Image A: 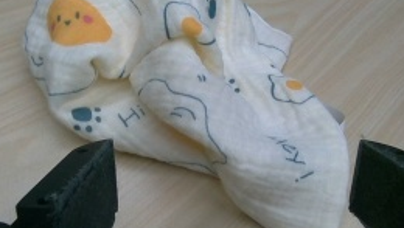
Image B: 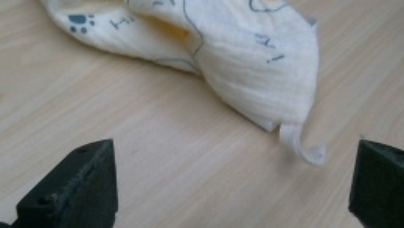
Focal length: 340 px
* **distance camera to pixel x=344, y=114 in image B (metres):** 0.202
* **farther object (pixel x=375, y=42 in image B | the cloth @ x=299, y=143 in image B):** pixel x=375, y=42 in image B
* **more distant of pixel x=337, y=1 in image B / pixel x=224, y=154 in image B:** pixel x=337, y=1 in image B
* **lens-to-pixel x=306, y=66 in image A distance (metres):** 0.242
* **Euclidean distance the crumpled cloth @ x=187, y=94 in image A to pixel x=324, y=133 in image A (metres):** 0.072
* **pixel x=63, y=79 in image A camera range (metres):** 0.156
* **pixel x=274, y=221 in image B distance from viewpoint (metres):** 0.154
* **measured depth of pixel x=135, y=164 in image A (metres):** 0.170
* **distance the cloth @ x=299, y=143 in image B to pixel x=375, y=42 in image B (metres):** 0.120
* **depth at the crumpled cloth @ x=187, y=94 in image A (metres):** 0.145
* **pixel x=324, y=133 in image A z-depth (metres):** 0.166
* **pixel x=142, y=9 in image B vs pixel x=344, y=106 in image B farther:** pixel x=344, y=106 in image B
